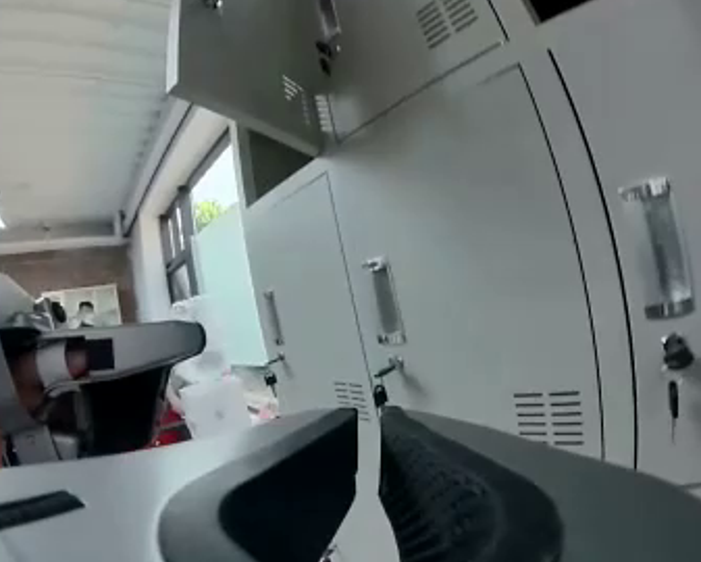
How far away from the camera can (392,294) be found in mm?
370

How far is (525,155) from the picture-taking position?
0.795 feet

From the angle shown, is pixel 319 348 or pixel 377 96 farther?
pixel 319 348

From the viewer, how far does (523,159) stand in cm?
24.4

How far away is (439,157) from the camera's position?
30.3 centimetres

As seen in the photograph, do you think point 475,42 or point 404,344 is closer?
point 475,42

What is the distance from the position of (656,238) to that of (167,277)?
4.351m

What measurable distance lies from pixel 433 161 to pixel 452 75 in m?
0.094

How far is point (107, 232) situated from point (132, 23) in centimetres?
357.8

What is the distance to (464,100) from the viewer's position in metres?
0.272

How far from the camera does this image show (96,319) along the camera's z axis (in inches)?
146.93

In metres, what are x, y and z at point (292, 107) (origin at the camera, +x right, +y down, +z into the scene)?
(-0.082, -0.233, 0.386)

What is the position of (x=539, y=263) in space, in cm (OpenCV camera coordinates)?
(16.6, -1.4, 24.9)

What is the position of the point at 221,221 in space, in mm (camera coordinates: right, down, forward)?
(-1046, -467, 2428)

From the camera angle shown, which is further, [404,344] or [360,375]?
[360,375]

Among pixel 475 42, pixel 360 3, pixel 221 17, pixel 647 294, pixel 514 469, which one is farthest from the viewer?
pixel 360 3

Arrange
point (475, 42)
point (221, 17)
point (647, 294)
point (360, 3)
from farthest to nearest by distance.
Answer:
point (360, 3)
point (221, 17)
point (475, 42)
point (647, 294)

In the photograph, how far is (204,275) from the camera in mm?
2855

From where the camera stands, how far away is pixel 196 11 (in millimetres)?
258

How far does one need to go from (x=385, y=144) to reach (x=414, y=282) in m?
0.166

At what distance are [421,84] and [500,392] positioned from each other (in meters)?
0.338

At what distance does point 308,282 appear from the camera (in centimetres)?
48.3

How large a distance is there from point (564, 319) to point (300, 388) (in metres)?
0.432
